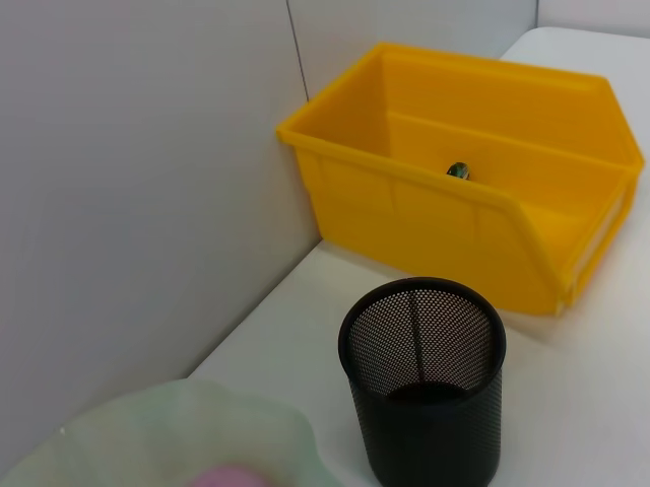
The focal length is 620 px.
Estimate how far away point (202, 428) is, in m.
0.374
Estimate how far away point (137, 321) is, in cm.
40.4
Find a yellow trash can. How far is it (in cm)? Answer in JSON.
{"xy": [467, 203], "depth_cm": 38.4}
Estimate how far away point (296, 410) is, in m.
0.355
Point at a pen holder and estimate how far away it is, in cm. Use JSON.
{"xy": [421, 380], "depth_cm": 40.2}
